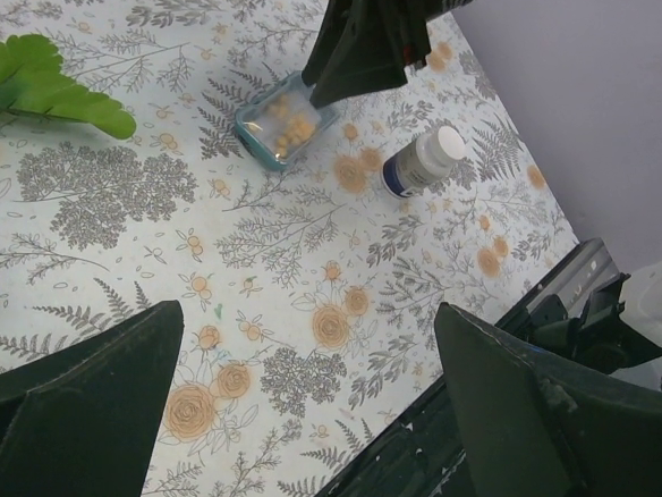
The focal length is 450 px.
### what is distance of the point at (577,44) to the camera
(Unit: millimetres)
Its depth is about 654 millimetres.

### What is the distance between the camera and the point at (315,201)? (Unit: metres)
Depth: 0.451 metres.

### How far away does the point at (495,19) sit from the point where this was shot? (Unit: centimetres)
I'd say 71.1 centimetres.

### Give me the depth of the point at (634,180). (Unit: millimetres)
About 674 millimetres from the camera.

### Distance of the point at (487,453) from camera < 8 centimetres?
no

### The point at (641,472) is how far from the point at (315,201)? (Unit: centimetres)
Around 40.3 centimetres.

